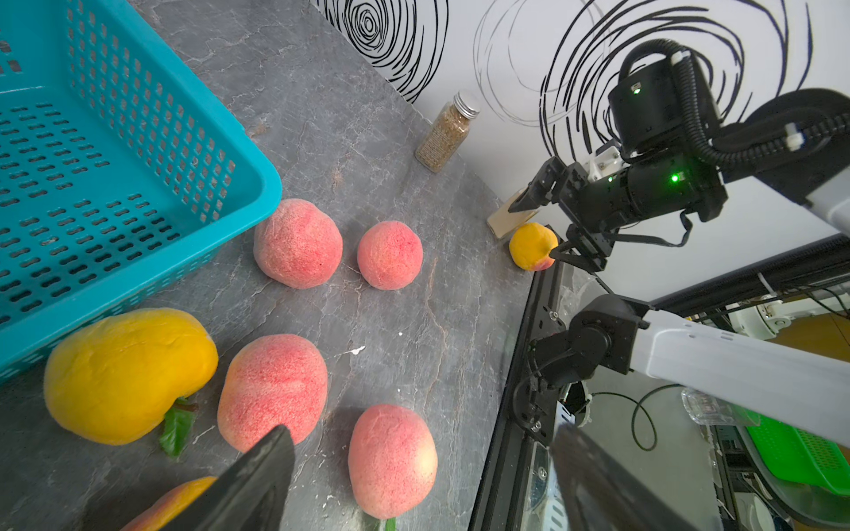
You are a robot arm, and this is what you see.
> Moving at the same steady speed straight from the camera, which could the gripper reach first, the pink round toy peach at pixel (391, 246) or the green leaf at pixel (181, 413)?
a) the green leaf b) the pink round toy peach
a) the green leaf
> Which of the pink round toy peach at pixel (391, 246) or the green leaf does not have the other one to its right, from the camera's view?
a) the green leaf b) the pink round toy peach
b) the pink round toy peach
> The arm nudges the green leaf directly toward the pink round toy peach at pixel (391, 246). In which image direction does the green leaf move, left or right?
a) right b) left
a) right
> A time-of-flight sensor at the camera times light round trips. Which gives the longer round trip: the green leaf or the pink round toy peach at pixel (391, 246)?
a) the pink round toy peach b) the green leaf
a) the pink round toy peach
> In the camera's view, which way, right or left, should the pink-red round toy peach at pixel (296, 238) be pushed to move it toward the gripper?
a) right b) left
a) right
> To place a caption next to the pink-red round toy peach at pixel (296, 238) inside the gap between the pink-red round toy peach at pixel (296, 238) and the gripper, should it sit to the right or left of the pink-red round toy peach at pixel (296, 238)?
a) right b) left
a) right
